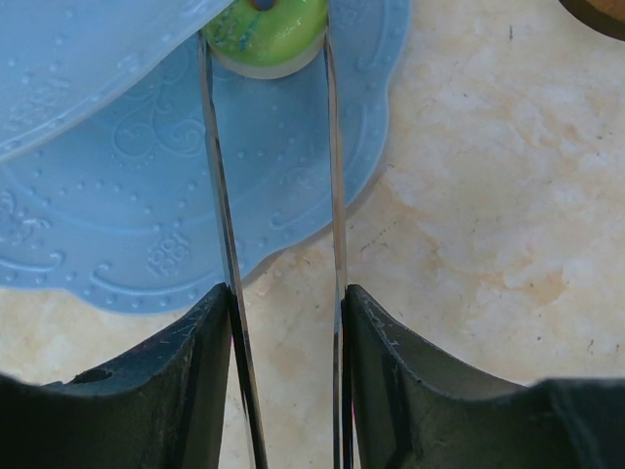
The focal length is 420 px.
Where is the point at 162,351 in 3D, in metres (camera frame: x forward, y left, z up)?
(0.088, 0.032, -0.025)

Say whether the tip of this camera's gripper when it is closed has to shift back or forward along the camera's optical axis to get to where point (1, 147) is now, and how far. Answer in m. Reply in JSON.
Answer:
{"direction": "back", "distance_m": 0.063}

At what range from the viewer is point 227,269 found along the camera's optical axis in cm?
19.0

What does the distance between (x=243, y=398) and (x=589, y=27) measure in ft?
0.808

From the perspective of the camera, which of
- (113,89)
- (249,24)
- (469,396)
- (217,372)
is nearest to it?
(469,396)

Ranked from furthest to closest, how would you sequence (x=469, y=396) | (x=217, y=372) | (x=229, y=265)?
(x=229, y=265) > (x=217, y=372) > (x=469, y=396)

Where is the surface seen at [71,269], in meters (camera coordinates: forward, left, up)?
(0.193, 0.112, -0.016)

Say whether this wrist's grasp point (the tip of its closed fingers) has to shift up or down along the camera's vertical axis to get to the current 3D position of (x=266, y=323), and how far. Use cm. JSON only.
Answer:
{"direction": "down", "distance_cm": 2.1}

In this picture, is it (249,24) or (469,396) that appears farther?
(249,24)

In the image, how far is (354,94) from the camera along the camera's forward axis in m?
0.200

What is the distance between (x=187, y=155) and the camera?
0.209 m

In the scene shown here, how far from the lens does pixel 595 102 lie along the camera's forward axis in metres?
0.206

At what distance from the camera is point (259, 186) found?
20.4 centimetres

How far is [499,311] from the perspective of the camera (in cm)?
19.7

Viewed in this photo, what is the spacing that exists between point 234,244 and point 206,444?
0.106m

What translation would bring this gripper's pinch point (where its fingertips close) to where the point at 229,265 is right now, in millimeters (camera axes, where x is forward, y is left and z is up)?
(43, 31, 7)

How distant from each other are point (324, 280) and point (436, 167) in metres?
0.077

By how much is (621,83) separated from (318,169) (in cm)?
15.3

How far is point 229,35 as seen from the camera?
167 mm

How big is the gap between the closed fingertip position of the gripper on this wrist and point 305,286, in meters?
0.054

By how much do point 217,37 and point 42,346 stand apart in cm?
16.9

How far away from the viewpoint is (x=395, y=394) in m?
0.080

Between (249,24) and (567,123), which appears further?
(567,123)

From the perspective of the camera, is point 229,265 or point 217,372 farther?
point 229,265

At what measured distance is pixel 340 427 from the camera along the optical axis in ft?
0.638

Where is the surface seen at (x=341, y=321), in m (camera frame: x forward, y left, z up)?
(0.199, -0.013, -0.041)

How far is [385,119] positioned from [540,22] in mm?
100
